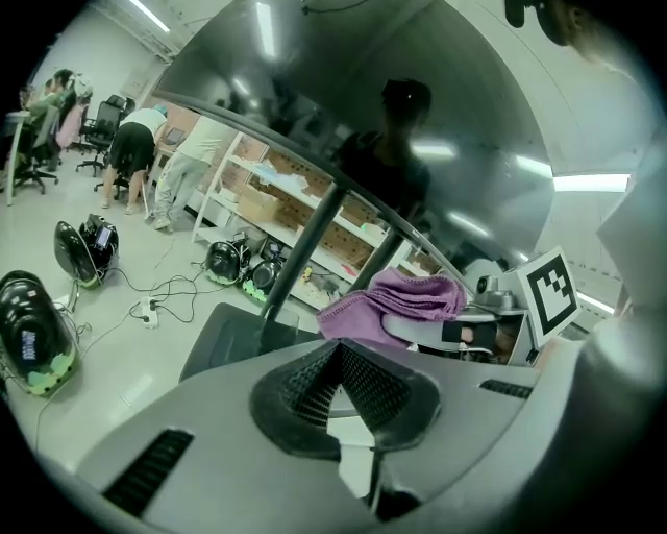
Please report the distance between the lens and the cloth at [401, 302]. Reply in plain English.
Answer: The distance between the lens and the cloth at [401, 302] is 12.6 cm.
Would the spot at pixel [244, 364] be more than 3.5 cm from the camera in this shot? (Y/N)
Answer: Y
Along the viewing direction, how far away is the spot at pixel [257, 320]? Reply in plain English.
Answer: From the lens, the spot at pixel [257, 320] is about 38.2 cm away.
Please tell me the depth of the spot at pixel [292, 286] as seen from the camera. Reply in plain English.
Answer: In this image, the depth of the spot at pixel [292, 286] is roughly 41.5 cm.
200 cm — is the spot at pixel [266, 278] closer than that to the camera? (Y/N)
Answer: Y
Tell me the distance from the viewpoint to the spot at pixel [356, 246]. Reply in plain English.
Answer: The depth of the spot at pixel [356, 246] is 214.0 cm.
